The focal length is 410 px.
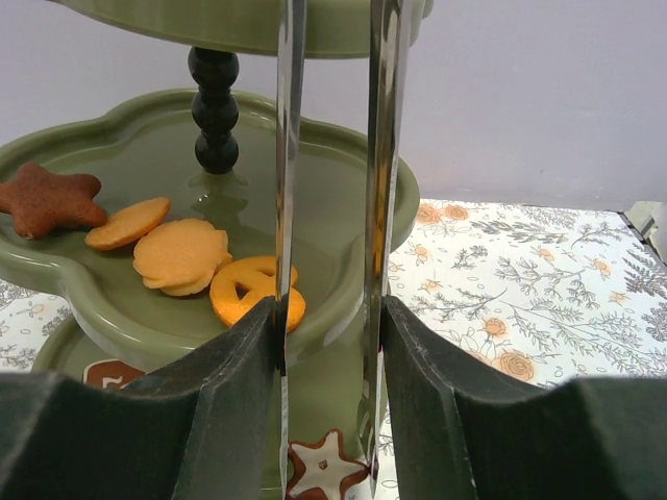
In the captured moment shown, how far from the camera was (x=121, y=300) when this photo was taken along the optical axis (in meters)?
0.170

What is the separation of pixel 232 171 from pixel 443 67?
0.263 metres

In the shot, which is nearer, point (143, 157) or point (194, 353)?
point (194, 353)

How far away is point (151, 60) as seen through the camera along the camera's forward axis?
389 millimetres

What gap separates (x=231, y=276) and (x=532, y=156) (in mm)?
425

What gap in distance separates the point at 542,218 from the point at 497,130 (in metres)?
0.121

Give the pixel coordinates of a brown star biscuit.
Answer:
[326,464]

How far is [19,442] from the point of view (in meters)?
0.031

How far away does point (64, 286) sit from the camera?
0.537 feet

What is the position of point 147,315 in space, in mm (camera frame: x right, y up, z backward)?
(-76, -25, -166)

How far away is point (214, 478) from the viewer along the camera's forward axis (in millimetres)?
61

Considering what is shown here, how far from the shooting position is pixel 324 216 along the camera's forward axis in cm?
23.5

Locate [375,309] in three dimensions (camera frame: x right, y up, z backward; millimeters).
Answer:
(12, -16, -122)

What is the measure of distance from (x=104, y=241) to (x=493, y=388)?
0.176m

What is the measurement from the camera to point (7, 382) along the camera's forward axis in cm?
3.4

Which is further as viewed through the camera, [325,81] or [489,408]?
[325,81]

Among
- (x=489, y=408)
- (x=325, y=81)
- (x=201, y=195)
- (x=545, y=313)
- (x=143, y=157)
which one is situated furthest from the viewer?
(x=325, y=81)

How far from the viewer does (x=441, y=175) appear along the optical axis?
19.31 inches
